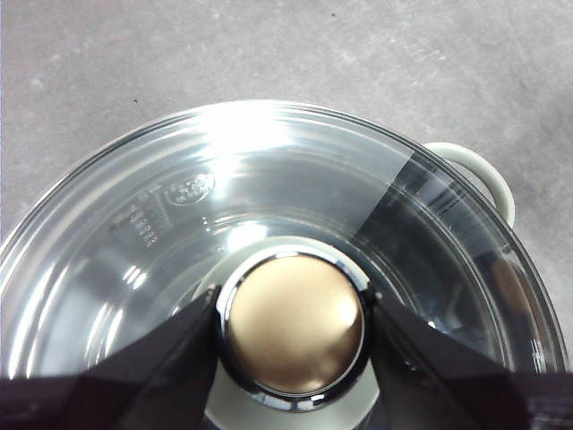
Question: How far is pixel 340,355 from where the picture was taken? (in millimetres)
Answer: That's 104 millimetres.

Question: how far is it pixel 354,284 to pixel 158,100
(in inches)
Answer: Roughly 12.8 inches.

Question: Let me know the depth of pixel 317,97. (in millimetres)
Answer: Roughly 398 millimetres.

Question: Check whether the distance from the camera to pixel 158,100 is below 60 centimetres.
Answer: yes

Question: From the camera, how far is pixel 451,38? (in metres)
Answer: The camera is 0.447 metres from pixel 451,38.

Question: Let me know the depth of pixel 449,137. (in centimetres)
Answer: It's 39.2 centimetres away.

